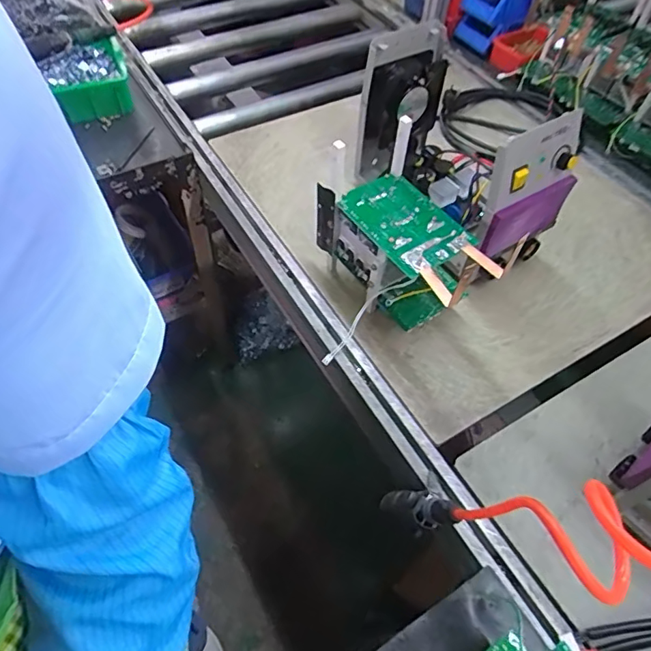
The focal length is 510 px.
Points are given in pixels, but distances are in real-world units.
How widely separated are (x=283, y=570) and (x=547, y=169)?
3.240 feet

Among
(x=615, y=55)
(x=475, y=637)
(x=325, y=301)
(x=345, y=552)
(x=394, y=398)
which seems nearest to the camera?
(x=475, y=637)

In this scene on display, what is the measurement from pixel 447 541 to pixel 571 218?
67.7cm

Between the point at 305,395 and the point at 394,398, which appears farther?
the point at 305,395

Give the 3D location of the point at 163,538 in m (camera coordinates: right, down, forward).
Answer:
(-0.098, 0.129, 0.306)

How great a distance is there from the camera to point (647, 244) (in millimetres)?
815

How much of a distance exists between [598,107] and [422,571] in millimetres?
1021

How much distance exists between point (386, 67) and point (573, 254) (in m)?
0.414

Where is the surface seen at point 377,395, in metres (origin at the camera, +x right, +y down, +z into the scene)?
(0.068, 0.091, 0.656)

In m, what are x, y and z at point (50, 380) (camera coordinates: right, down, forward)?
(-0.114, 0.023, 0.210)

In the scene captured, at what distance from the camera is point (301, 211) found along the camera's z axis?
2.704ft

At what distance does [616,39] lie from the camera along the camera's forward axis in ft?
3.183

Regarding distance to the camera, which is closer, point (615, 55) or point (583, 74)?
point (615, 55)

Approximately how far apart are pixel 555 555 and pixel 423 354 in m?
0.279

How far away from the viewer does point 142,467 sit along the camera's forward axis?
0.285 metres

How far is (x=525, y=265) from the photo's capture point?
0.778 m

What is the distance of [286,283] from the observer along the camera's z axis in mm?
765

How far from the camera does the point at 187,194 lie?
954mm

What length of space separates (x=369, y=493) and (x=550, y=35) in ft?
3.496

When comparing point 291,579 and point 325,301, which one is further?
point 291,579

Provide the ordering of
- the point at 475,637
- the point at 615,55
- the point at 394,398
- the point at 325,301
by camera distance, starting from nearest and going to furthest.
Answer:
1. the point at 475,637
2. the point at 394,398
3. the point at 325,301
4. the point at 615,55

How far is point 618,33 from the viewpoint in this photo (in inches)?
39.32

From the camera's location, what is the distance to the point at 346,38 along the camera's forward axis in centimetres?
130.8
